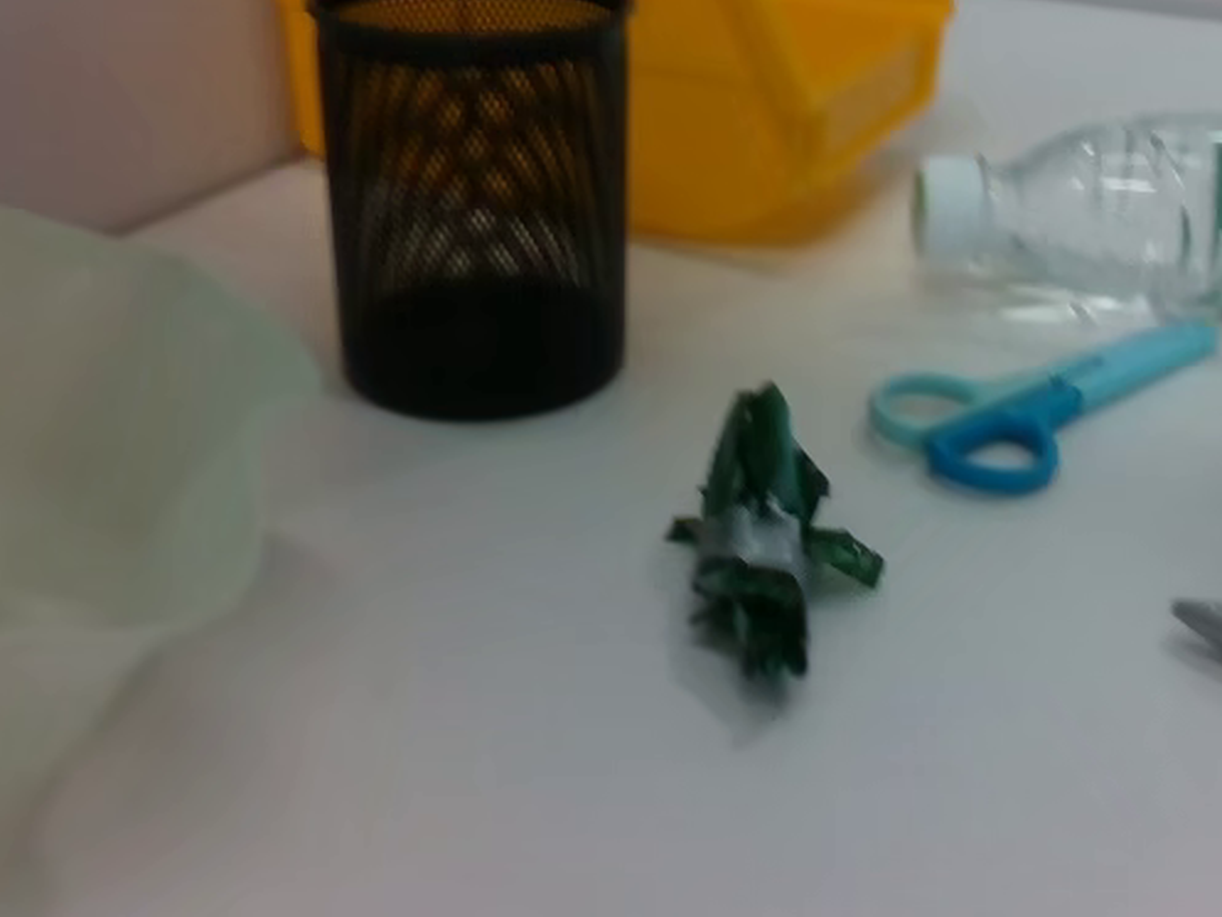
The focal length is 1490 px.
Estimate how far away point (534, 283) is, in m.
0.37
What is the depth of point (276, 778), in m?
0.27
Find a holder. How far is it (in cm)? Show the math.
Pixel: (470, 180)
Endpoints: (328, 190), (625, 190)
Size in pixels = 625 - 328 = 297 px
True size ~ 7.4 cm
Depth = focal length * true size / size in pixels = 1490 * 7.4 / 297 = 37.1 cm
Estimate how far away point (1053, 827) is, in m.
0.26
